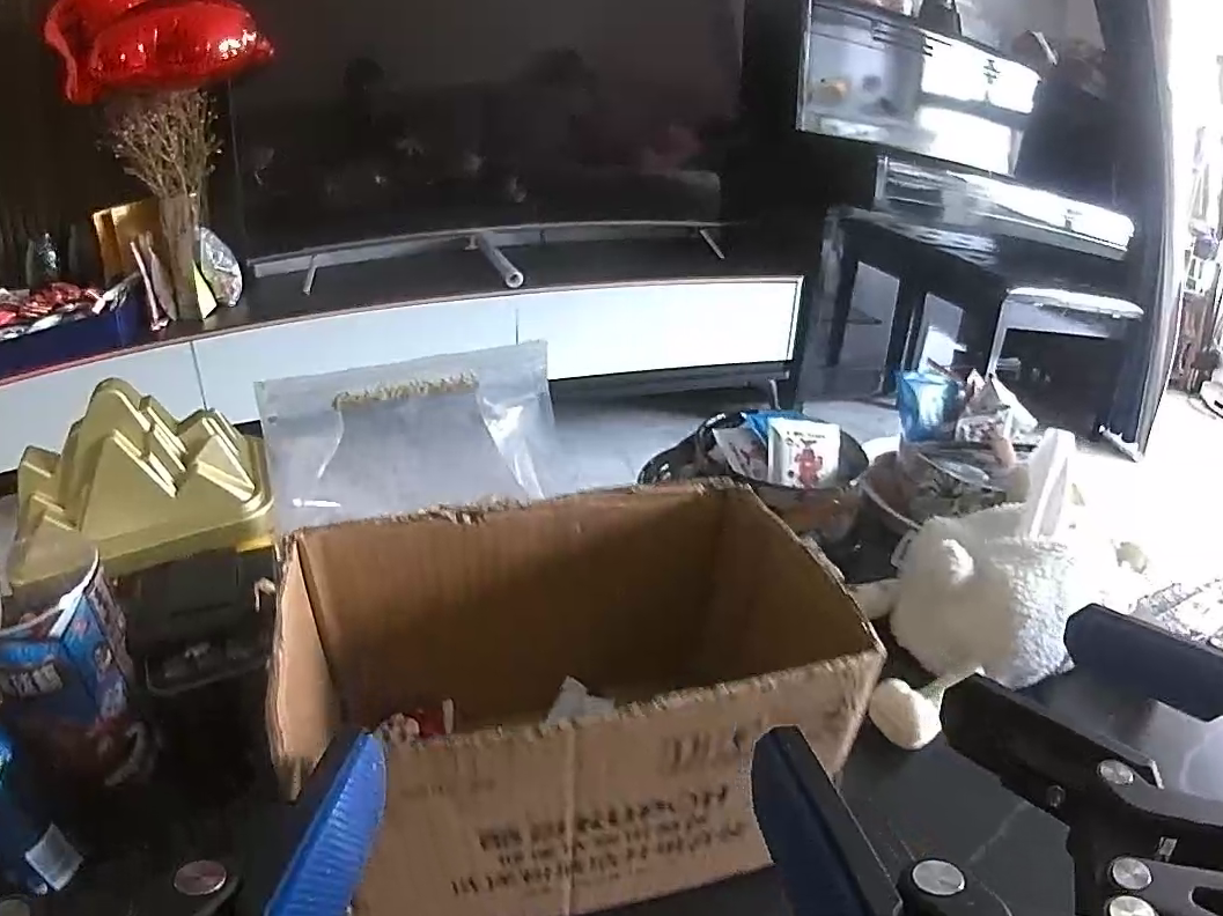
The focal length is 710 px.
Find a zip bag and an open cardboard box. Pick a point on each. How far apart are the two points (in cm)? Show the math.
Zip bag: pixel (404, 442), depth ≈ 47.4 cm
Open cardboard box: pixel (566, 813), depth ≈ 25.8 cm
Offset across the image ≈ 20.8 cm
Depth offset = 47.4 - 25.8 = 21.6 cm
Total distance = √(offset across the image² + depth offset²) = √(20.8² + 21.6²) = 30.0 cm
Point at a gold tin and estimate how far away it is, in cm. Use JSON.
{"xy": [149, 488], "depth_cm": 40.4}
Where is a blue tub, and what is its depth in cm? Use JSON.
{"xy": [57, 651], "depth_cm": 29.8}
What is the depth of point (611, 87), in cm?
136.6
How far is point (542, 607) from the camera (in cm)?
38.4
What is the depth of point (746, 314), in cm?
148.3
